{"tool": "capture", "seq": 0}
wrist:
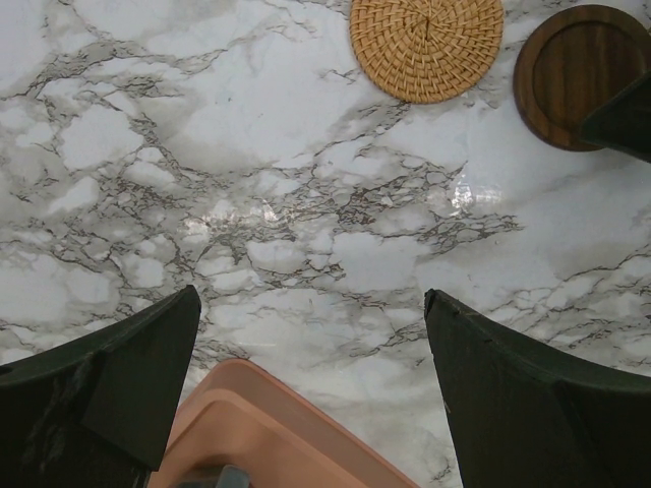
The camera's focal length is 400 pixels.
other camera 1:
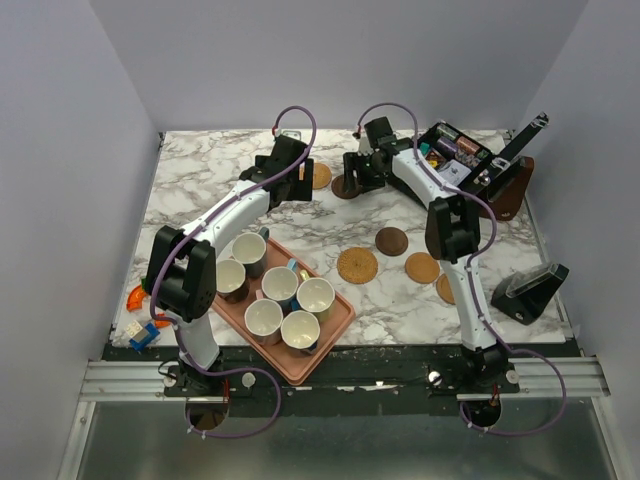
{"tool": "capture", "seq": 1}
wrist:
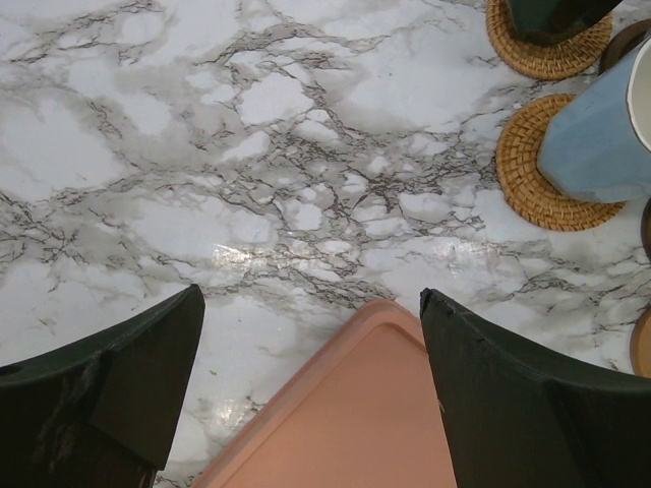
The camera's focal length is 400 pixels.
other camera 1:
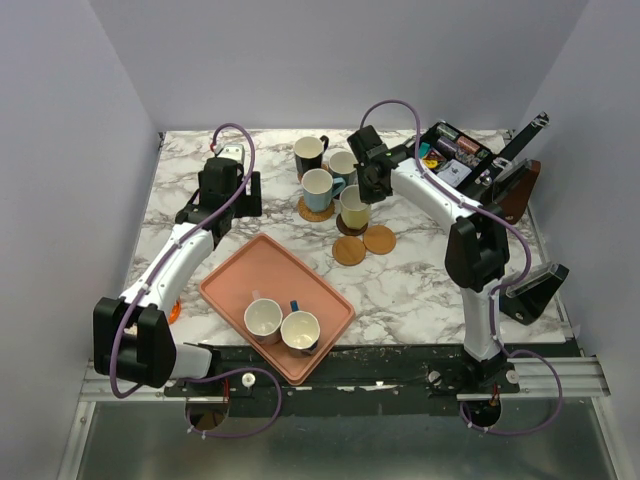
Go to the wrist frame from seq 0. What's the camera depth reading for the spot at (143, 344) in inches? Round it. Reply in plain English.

The camera is 4 inches from the spot at (143, 344).

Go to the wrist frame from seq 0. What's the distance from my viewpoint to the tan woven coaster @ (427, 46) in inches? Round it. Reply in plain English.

Approximately 10 inches.

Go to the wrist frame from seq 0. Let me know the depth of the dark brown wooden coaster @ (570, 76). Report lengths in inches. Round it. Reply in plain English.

10 inches from the camera.

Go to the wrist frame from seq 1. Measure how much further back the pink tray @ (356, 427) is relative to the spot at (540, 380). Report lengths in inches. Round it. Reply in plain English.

9 inches, approximately.

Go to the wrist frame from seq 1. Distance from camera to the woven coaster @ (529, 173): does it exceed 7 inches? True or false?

true

